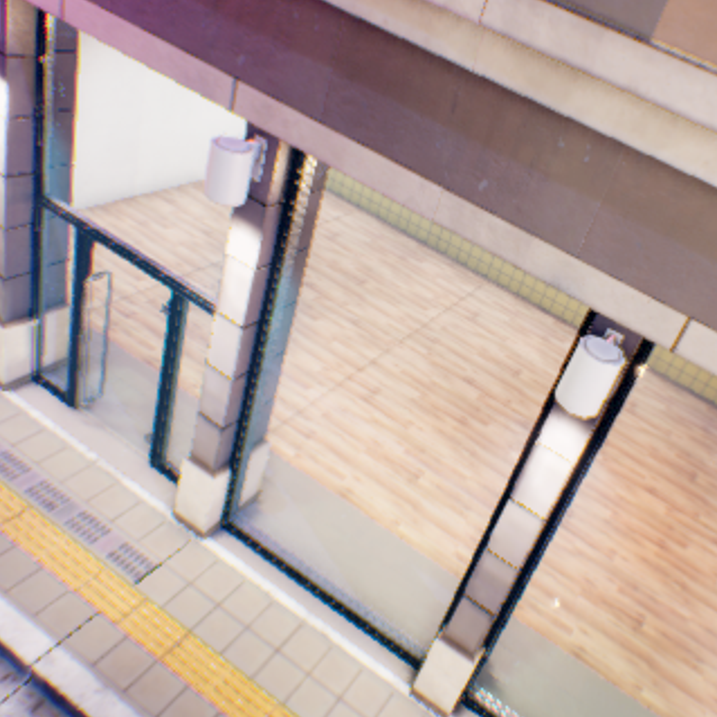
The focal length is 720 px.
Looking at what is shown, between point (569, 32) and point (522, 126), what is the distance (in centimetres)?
67

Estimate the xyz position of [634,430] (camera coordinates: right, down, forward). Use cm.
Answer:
(427, 110, 1058)

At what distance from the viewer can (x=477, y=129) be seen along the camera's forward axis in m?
4.25

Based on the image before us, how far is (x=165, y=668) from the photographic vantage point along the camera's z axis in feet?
21.8

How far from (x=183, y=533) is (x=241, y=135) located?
8542mm

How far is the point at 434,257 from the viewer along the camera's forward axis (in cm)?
1353

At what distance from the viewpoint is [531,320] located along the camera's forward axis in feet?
41.0

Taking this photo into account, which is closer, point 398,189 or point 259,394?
point 398,189

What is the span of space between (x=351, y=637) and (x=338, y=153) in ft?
14.9

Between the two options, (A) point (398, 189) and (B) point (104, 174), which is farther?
(B) point (104, 174)

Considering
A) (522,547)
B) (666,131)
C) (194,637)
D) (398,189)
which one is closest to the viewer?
(666,131)

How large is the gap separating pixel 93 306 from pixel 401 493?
477 cm

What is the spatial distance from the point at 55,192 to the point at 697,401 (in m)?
9.88

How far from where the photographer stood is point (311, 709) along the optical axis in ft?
21.5

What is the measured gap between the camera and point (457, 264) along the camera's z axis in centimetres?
1347

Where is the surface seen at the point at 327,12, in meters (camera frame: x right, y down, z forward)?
(-0.18, -2.23, 4.55)

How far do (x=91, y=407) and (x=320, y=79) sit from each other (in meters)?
5.33

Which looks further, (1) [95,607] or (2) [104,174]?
(2) [104,174]

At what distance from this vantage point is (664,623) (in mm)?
7863

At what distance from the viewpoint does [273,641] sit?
6.97 meters

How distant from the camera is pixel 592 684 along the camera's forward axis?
7142mm

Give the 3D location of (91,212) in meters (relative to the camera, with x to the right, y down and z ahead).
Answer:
(-4.01, -2.34, 12.04)

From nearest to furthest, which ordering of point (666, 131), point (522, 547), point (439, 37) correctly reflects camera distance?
point (666, 131) < point (439, 37) < point (522, 547)
